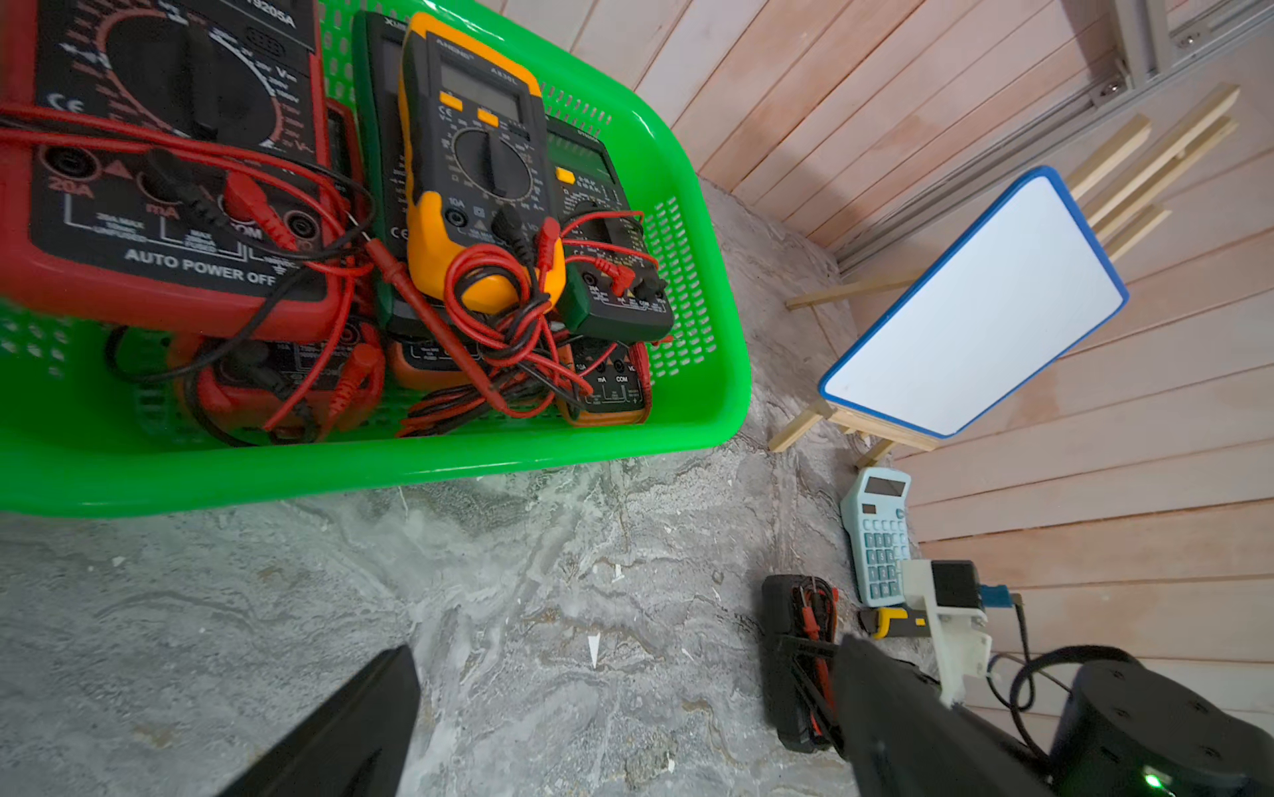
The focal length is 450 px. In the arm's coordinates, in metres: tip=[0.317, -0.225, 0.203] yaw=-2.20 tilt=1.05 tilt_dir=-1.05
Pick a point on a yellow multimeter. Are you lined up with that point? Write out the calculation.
Yellow multimeter: pixel (471, 103)
Where the gripper would land, going straight down: (413, 645)
Error right in the image ≈ -0.045 m (as if seen from straight overhead; perspective puts the point's pixel right of the landing spot)
Error up in the image ≈ 0.213 m
Image right, in the arm's axes = (cos(yaw), sin(yaw)) = (cos(-2.20), sin(-2.20)) = (-0.589, -0.808)
Image up, in the arm's axes = (-sin(yaw), cos(yaw)) = (0.808, -0.589)
Move = error right * image right + error up * image up = -0.045 * (-0.589, -0.808) + 0.213 * (0.808, -0.589) = (0.199, -0.089) m
Goal = tip + move = (0.317, -0.225) + (0.199, -0.089) = (0.516, -0.314) m
Length of the move = sqrt(0.199^2 + (-0.089)^2) = 0.218 m
Lined up (within 0.02 m)? 0.218 >= 0.02, so no
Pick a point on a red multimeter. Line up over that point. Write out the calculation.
Red multimeter: pixel (183, 68)
Where the gripper would land, going straight down: (413, 645)
Error right in the image ≈ -0.133 m
Error up in the image ≈ 0.171 m
Image right, in the arm's axes = (cos(yaw), sin(yaw)) = (cos(-2.20), sin(-2.20)) = (-0.589, -0.808)
Image up, in the arm's axes = (-sin(yaw), cos(yaw)) = (0.808, -0.589)
Move = error right * image right + error up * image up = -0.133 * (-0.589, -0.808) + 0.171 * (0.808, -0.589) = (0.217, 0.007) m
Goal = tip + move = (0.317, -0.225) + (0.217, 0.007) = (0.534, -0.218) m
Length of the move = sqrt(0.217^2 + 0.007^2) = 0.217 m
Lined up to begin with (within 0.02 m)? 0.217 >= 0.02, so no
